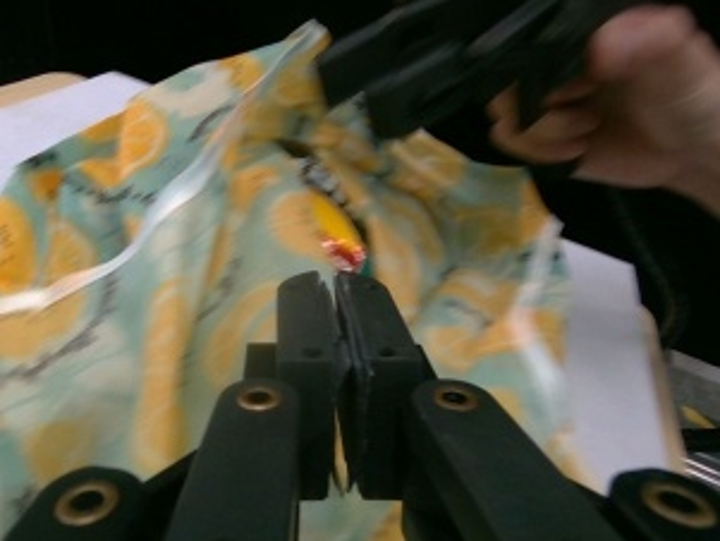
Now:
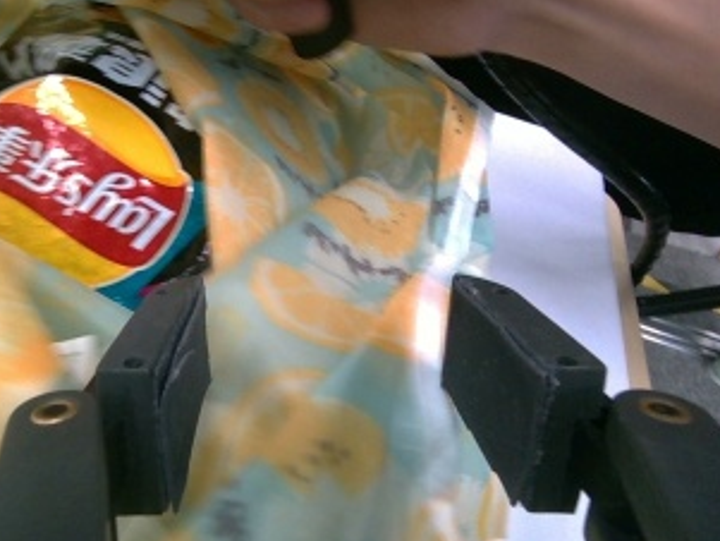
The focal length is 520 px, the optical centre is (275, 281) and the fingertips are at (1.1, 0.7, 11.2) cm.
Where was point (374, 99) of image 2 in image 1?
[468, 217]
